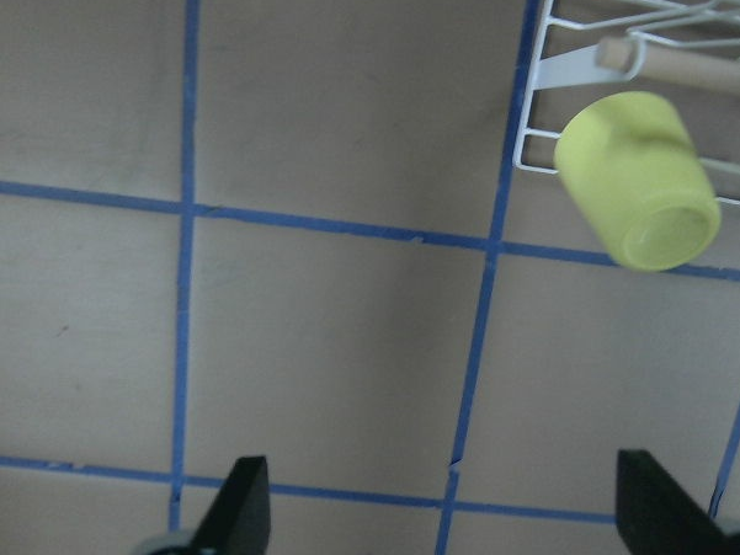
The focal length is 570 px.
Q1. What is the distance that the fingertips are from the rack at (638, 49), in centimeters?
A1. about 19.9 centimeters

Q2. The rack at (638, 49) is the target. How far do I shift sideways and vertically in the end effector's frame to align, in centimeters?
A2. 9.4 centimeters to the right, 13.9 centimeters up

